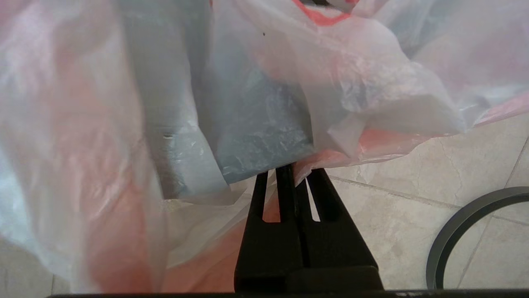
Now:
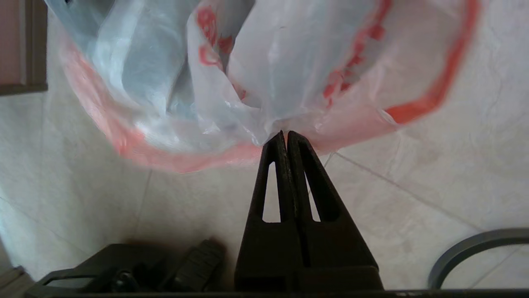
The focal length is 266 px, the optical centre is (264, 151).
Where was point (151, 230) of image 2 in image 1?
out of view
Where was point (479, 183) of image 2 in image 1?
[444, 160]
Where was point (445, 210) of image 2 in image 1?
[422, 197]
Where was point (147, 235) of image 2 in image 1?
out of view
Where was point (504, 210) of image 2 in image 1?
[471, 180]
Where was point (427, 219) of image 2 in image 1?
[408, 214]
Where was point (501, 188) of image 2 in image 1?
[463, 159]
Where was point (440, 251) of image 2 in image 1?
[429, 243]
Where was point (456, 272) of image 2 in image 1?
[449, 259]
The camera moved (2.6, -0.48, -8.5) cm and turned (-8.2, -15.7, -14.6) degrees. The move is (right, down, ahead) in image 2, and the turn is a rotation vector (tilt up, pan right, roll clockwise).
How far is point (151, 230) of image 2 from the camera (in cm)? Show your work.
In image 1: out of view, so can't triangulate
Depth ~ 61.6 cm
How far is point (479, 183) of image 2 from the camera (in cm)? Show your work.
In image 1: (444, 160)
Lens distortion: small
Corrected for the turn = (444, 160) rotated by (8.2, 15.7, 14.6) degrees = (569, 188)
Disparity in x = 569 - 479 = 90 px
Pixels from centre = 569 - 264 = 305 px
Depth = (focal length * move right - pixels from centre * move ahead) / disparity = (266 * 2.6 - 305 * (-8.5)) / 90 = (691.6 - (-2592.5)) / 90 = 3284.1 / 90 = 36.5 cm
